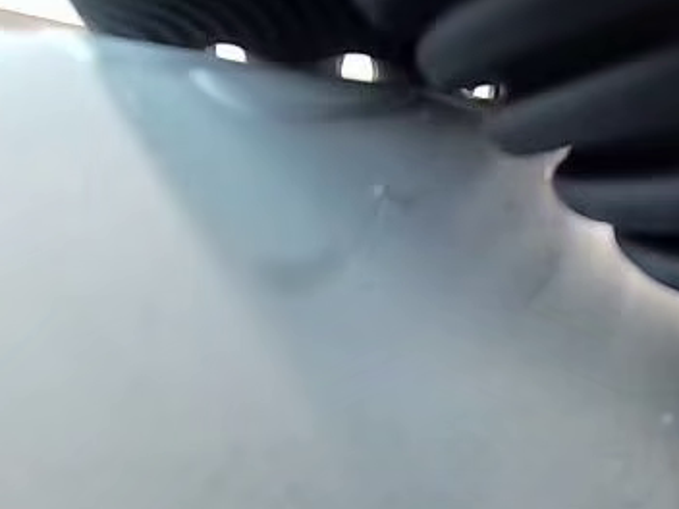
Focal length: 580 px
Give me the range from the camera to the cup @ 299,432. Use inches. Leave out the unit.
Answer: 2.6
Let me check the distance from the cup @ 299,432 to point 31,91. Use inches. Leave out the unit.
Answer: 1.8
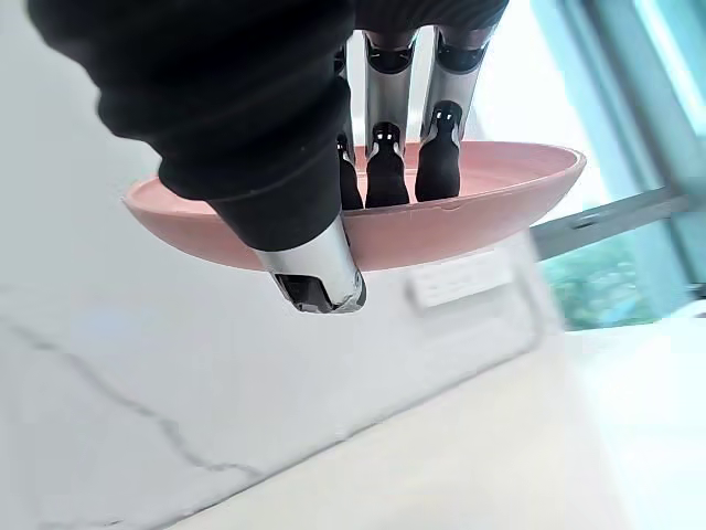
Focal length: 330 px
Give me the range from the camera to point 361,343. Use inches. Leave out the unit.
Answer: 21.9
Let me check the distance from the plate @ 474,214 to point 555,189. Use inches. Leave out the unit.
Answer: 1.2
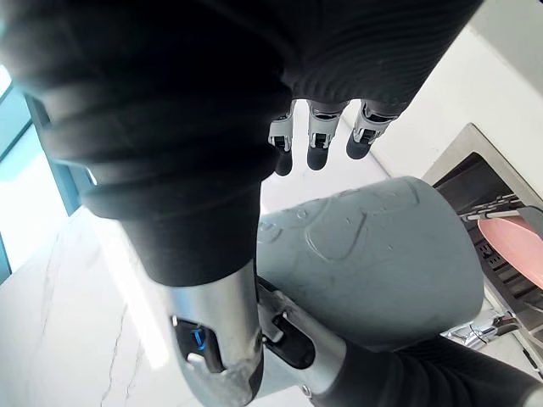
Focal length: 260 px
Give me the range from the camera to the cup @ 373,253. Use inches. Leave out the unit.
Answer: 4.9
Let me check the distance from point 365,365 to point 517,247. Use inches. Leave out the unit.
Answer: 18.1
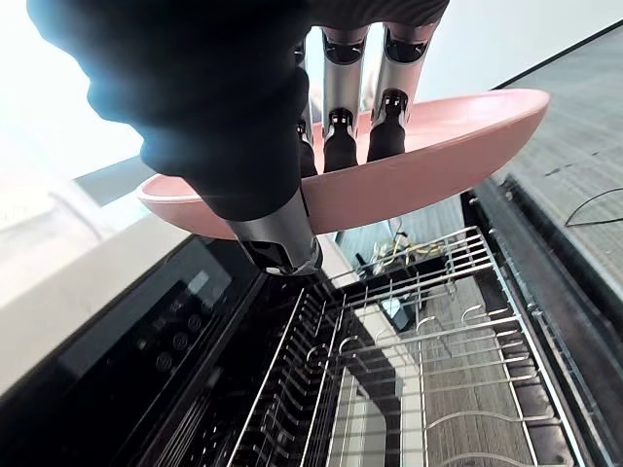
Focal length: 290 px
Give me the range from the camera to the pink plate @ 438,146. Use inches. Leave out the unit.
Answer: 3.5
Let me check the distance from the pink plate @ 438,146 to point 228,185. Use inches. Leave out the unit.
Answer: 2.5
